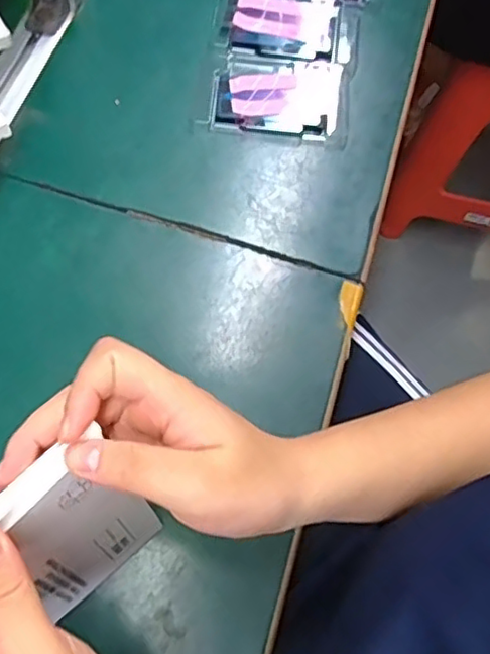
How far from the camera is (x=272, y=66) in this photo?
20.73 inches

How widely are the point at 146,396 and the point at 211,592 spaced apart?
0.17 metres

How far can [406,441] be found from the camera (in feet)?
1.12

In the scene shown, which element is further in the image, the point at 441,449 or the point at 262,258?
the point at 262,258

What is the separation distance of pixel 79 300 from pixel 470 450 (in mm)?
266

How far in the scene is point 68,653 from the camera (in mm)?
249

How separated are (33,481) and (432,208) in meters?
1.07

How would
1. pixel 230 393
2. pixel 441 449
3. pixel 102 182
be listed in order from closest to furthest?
pixel 441 449 → pixel 230 393 → pixel 102 182

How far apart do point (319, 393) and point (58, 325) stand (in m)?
0.18

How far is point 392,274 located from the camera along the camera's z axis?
51.38 inches

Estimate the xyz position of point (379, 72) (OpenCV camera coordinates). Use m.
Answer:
(0.115, -0.218, 0.542)

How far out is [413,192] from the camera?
121.6cm

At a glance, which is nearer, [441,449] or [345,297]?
[441,449]

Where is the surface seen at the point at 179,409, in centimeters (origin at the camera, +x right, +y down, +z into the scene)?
(-2.8, 3.5, 27.4)

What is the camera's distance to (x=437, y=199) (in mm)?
1187

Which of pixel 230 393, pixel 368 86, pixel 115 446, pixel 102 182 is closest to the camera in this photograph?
pixel 115 446

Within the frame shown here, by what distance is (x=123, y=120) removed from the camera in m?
0.50

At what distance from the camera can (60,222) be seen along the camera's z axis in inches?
18.15

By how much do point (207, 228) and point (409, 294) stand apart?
0.91 metres

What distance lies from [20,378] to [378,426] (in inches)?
9.30

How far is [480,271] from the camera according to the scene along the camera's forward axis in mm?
1300

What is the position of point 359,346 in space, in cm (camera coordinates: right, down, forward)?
(11.2, 1.9, 63.8)

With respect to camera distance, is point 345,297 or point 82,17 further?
point 82,17
